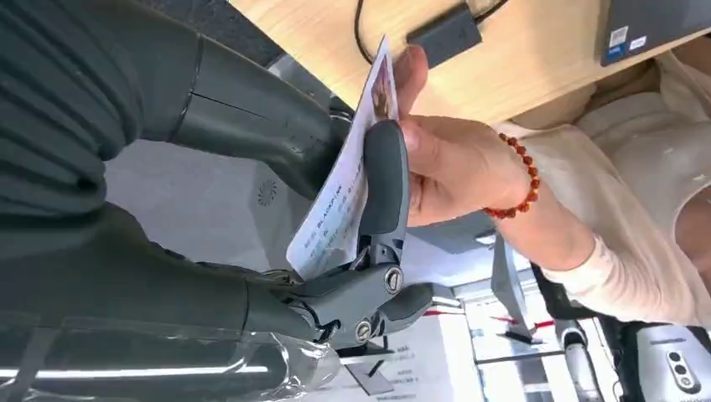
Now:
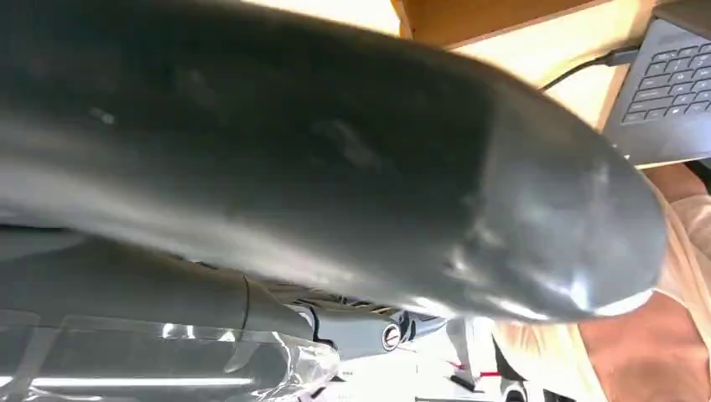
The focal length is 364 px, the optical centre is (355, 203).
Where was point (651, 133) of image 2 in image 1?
[665, 0]
